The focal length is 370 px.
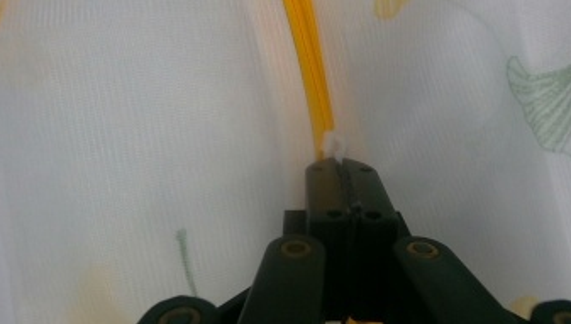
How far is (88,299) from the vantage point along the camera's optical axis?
111 millimetres

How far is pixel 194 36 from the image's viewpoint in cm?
11.2

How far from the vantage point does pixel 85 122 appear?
110mm

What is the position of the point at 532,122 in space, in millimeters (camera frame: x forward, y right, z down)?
(117, 81, -13)

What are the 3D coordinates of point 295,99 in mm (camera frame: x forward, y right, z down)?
(103, 3, -17)

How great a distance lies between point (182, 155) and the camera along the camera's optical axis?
4.40 inches

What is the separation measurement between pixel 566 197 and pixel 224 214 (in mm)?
112

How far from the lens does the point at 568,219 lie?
11.7 cm

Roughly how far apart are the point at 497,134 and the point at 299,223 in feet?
0.25

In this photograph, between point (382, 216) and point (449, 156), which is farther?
point (449, 156)

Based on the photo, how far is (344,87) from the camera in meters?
0.10

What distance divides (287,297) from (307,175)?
0.123 feet

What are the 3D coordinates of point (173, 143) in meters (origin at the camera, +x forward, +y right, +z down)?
(0.112, -0.033, -0.005)

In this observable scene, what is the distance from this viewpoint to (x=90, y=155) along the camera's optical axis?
110mm

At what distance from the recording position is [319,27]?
11.7cm

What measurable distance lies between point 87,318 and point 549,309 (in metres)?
0.12

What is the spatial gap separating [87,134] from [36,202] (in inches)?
0.98

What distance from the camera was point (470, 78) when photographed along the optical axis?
0.12 m

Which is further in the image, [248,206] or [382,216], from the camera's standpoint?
[248,206]

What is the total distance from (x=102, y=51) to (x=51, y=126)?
0.03 m

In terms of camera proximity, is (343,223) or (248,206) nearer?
(343,223)
